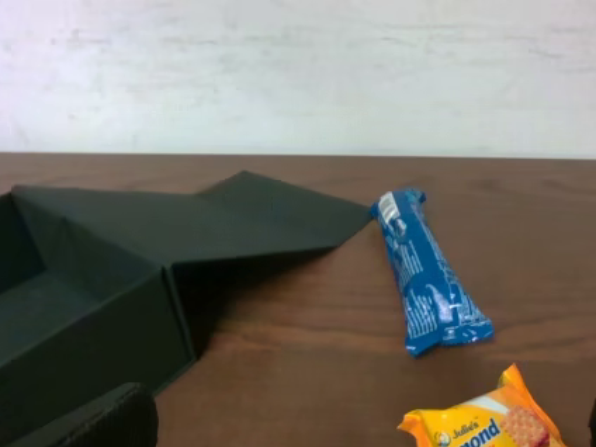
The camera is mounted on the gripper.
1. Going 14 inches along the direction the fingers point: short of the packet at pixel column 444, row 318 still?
No
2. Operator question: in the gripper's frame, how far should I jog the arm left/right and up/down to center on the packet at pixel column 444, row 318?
50 millimeters to the right, 94 millimeters down
